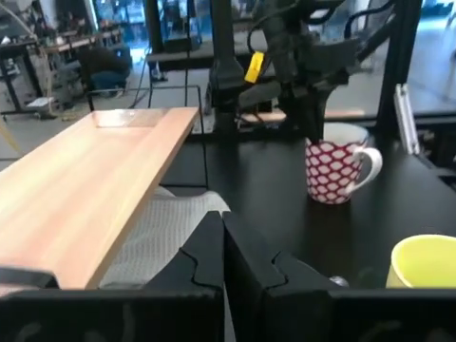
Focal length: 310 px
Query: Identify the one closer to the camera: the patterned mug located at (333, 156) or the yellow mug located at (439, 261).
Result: the yellow mug
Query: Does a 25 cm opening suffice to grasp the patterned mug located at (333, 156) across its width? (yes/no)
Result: yes
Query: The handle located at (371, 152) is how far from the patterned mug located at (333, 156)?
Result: 4.7 cm
